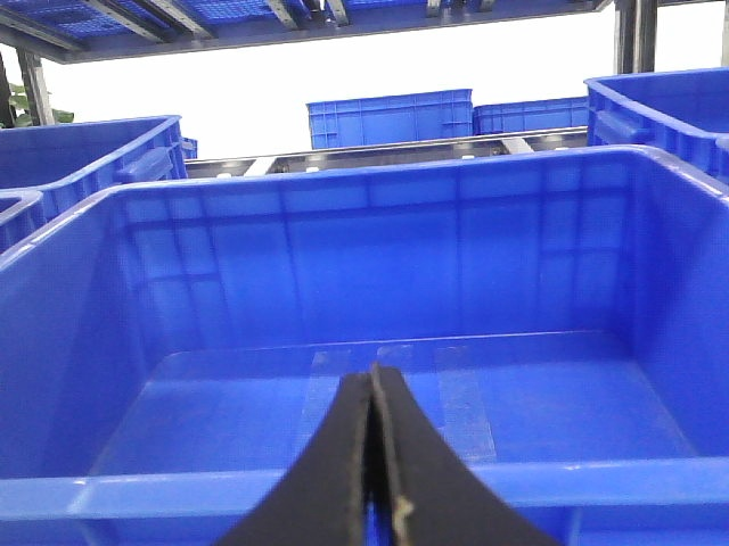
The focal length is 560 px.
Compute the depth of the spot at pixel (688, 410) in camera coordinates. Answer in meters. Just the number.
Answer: 0.364
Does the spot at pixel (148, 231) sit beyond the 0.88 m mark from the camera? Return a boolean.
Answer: False
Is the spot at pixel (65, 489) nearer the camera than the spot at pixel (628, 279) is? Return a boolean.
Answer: True
